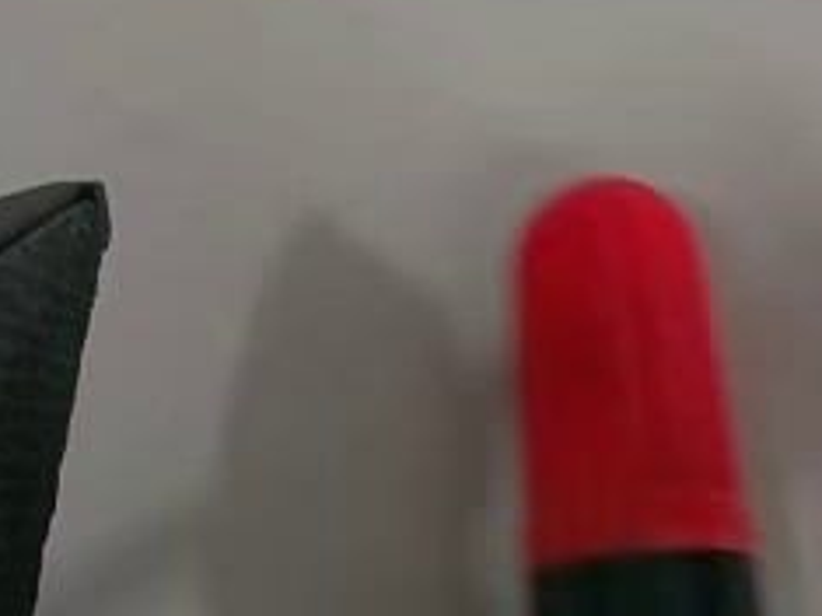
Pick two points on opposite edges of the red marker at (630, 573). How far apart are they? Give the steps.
Physical size ≈ 1.5 cm
Edge pixels: (534, 582), (749, 562)
Size in pixels = √((749 - 534)² + (582 - 562)²) = 216 px
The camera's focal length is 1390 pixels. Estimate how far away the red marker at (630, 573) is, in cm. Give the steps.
Distance from the camera = focal length × physical size / size in pixels = 1390 × 1.5 / 216 = 9.7 cm
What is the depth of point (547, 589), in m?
0.098
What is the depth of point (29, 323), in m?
0.086
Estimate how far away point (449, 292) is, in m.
0.119
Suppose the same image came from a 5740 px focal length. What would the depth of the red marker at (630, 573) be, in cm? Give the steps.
Distance from the camera = focal length × physical size / size in pixels = 5740 × 1.5 / 216 = 39.9 cm
